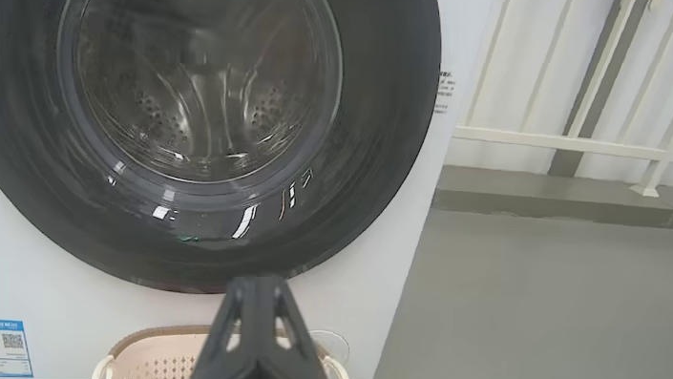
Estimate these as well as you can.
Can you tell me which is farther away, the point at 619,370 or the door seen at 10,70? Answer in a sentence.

Between the point at 619,370 and the door seen at 10,70, the greater distance from the camera belongs to the point at 619,370.

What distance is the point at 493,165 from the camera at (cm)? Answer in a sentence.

The point at 493,165 is at a depth of 174.8cm.

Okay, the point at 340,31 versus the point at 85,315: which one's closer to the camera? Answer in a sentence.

Out of the point at 340,31 and the point at 85,315, closest to the camera is the point at 340,31.

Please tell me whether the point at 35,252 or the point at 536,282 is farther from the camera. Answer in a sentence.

Between the point at 536,282 and the point at 35,252, the one that lies farther from the camera is the point at 536,282.

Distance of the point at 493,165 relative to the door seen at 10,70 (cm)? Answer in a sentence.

The 3D distance between the door seen at 10,70 and the point at 493,165 comes to 159.7cm.

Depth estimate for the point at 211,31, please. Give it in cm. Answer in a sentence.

In this image, the depth of the point at 211,31 is roughly 46.3cm.

